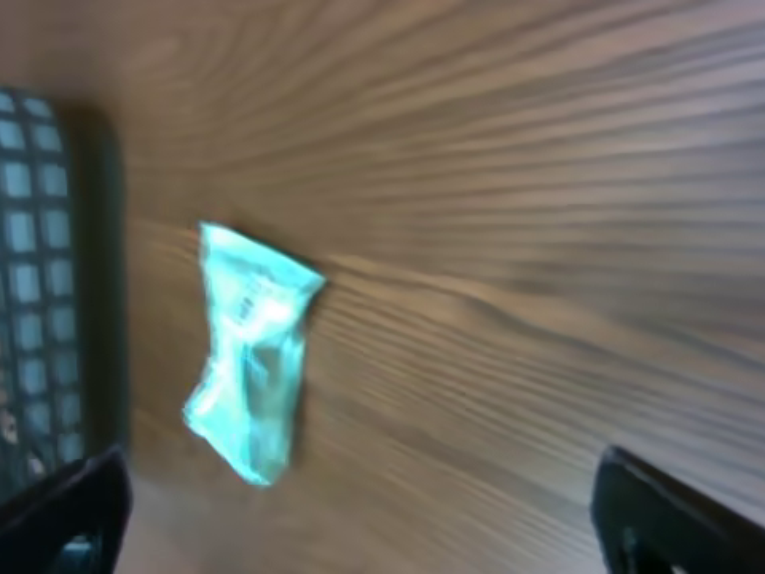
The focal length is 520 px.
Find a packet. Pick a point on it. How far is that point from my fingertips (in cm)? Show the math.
Where the fingertips would meet: pixel (357, 474), depth ≈ 9.5 cm
Packet: pixel (262, 287), depth ≈ 25.1 cm
Ahead = object depth - fingertip depth = 25.1 - 9.5 = 15.6 cm
Right of the fingertips ≈ -4.7 cm
Down from the fingertips ≈ -3.3 cm
Distance = √(ahead² + right² + down²) = √(15.6² + (-4.7)² + (-3.3)²) = 16.6 cm
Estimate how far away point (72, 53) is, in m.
0.429
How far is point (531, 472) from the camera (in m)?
0.198
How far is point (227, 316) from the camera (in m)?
0.269
